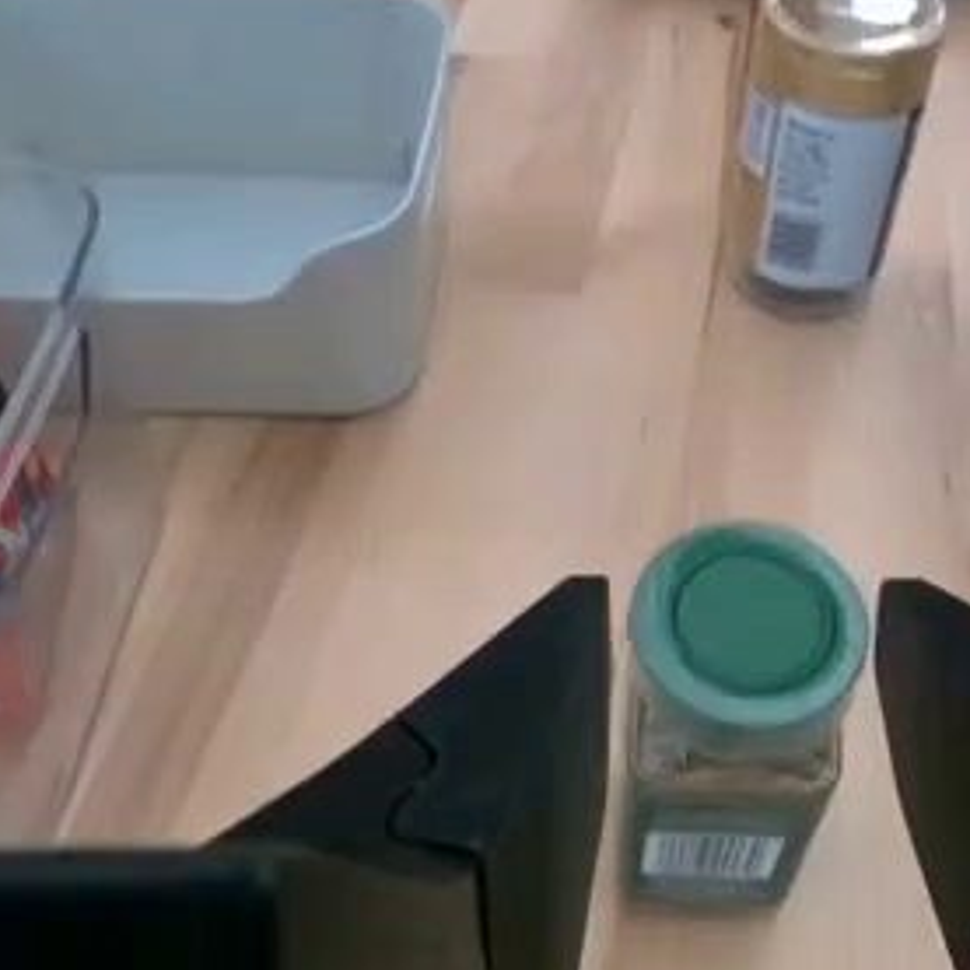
Input: What's the grasp width for the green-capped jar seen at 740,709? I need it in cm. Number only.
Output: 3.9
Input: Where along the depth axis is the green-capped jar seen at 740,709, counting from the camera? I need it in cm. Number only.
Output: 19.9
